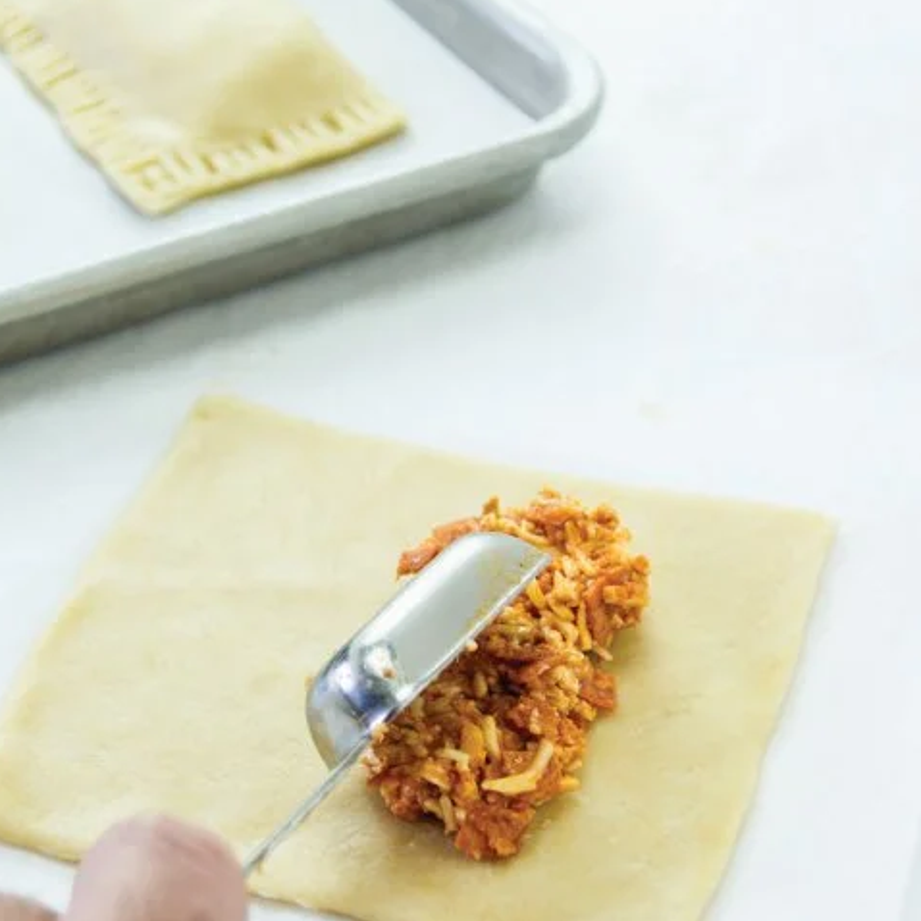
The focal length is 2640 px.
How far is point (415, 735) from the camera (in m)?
0.482
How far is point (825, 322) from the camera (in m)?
0.615
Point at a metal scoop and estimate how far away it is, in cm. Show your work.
Pixel: (403, 656)
Endpoints: (245, 871), (507, 536)
Size in the image = sqrt((507 - 245)^2 + (871 - 536)^2) = 425 px
Physical size ≈ 7.8 cm
Depth = focal length * physical size / size in the image = 2640 * 7.8 / 425 = 48.5 cm
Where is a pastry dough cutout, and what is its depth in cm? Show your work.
Pixel: (289, 594)
Endpoints: (35, 656), (767, 740)
Size in the image = sqrt((767 - 35)^2 + (740 - 656)^2) = 737 px
Physical size ≈ 14.2 cm
Depth = focal length * physical size / size in the image = 2640 * 14.2 / 737 = 50.9 cm
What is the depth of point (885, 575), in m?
0.541
